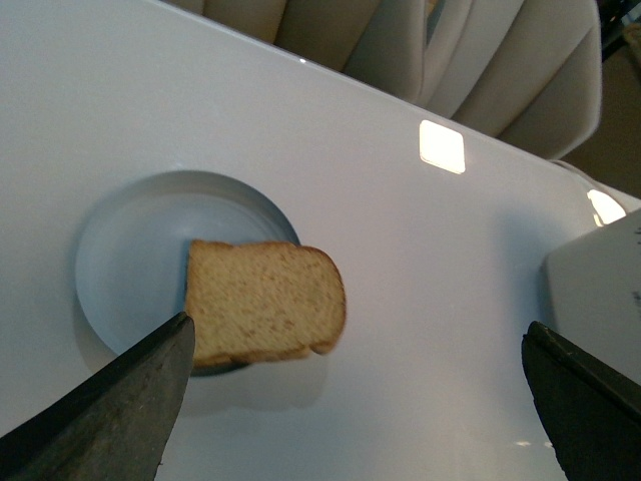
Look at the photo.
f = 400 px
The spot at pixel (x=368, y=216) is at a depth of 48.8 cm.
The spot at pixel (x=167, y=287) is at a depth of 34.9 cm.
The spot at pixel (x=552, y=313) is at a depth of 52.7 cm.
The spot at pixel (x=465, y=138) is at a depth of 65.1 cm.
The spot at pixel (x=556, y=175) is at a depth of 70.4 cm.
